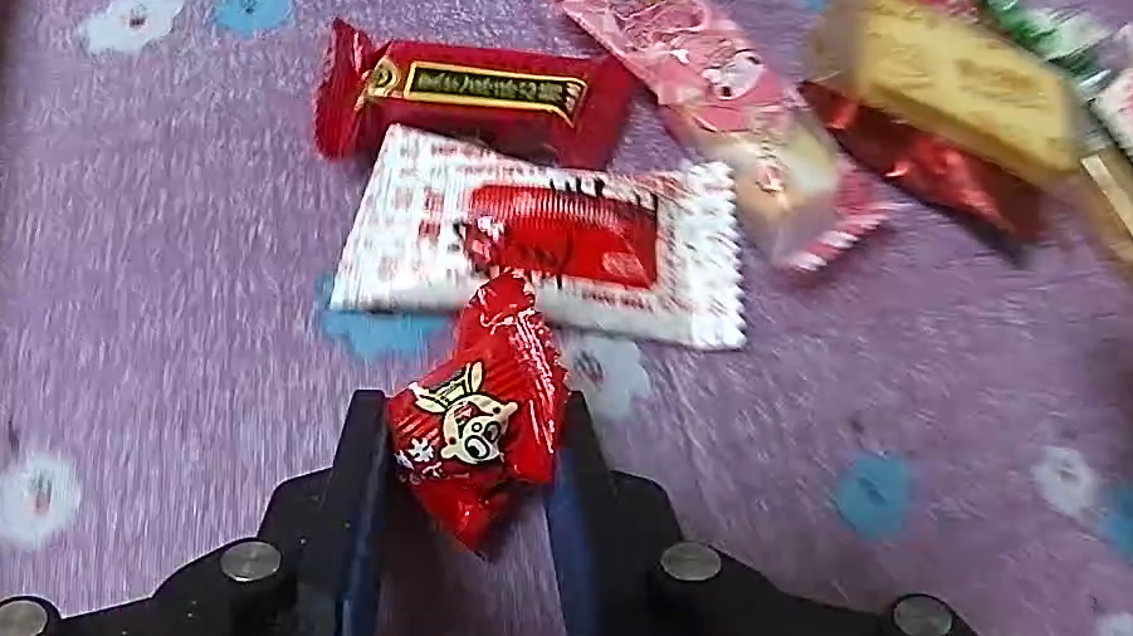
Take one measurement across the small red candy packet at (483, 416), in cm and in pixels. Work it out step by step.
True span ≈ 3.2 cm
Edge pixels: (411, 489), (556, 344)
Span in pixels = sqrt((556 - 411)^2 + (489 - 344)^2) = 205 px
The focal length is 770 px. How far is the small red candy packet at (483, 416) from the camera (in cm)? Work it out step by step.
Depth = focal length * true span / span in pixels = 770 * 3.2 / 205 = 12.0 cm
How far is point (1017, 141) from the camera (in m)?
0.155
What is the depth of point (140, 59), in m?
0.178
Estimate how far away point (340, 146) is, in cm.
15.9
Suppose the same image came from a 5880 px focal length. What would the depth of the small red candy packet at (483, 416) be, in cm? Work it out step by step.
Depth = focal length * true span / span in pixels = 5880 * 3.2 / 205 = 91.8 cm
